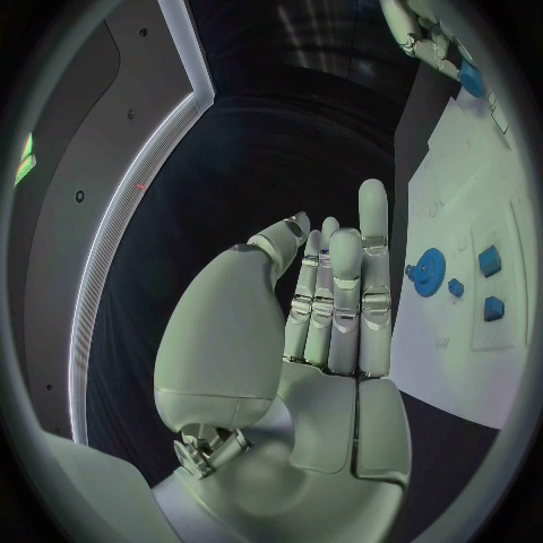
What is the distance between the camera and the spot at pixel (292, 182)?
28.3 inches
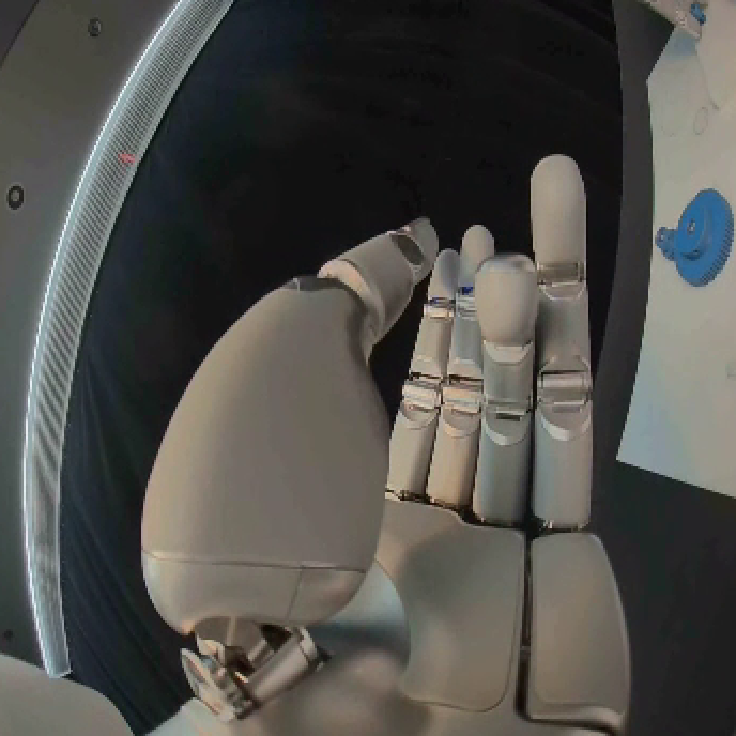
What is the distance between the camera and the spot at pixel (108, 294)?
36.7 inches
